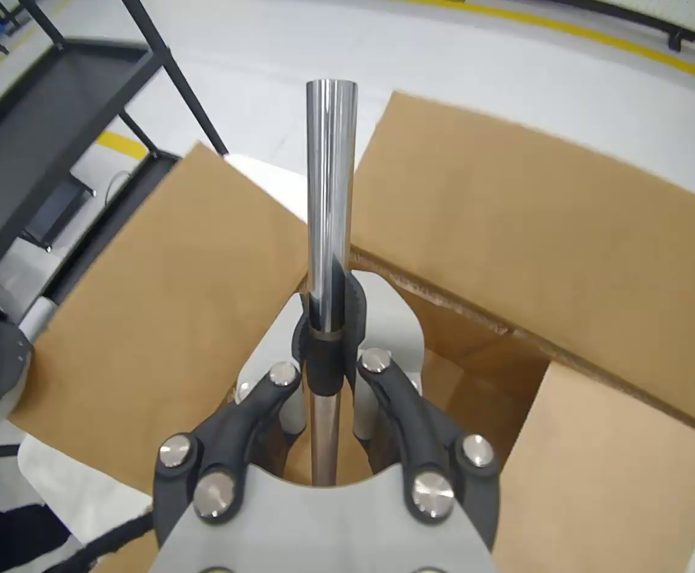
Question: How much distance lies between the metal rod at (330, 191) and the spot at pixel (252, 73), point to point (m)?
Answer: 1.955

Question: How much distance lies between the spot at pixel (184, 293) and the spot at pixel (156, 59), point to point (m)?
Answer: 0.515

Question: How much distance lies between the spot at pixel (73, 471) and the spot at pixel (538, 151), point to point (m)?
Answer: 0.605

